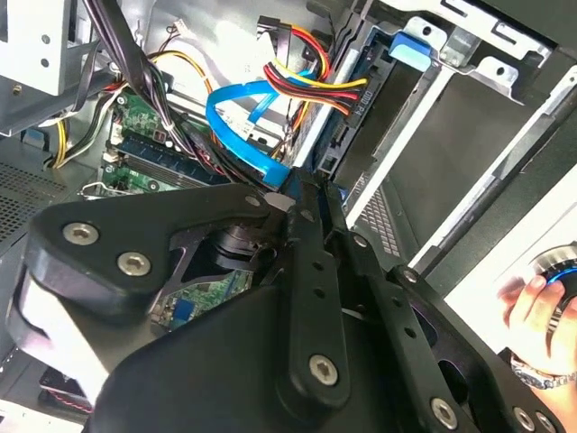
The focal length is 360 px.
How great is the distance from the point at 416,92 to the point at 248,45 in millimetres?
181

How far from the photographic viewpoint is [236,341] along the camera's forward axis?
69mm

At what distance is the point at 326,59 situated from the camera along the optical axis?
20.5 centimetres

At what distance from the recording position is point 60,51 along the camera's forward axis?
0.151 meters

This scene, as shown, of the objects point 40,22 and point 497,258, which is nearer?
point 40,22

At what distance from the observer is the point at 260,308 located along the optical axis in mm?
79

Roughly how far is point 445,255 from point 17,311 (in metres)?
0.175

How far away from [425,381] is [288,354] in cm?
3.0

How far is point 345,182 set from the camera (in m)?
0.187

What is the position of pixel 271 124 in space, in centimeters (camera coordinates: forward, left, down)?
(32.4, 1.3, -8.2)

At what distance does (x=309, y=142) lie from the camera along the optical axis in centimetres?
18.3

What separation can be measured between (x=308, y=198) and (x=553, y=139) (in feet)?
0.346

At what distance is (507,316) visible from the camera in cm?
41.9

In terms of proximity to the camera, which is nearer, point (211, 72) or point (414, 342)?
point (414, 342)

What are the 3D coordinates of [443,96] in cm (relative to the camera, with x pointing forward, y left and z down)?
(28.2, -12.4, -9.4)

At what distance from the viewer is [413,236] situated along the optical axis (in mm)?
250

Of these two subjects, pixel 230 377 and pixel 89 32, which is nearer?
pixel 230 377
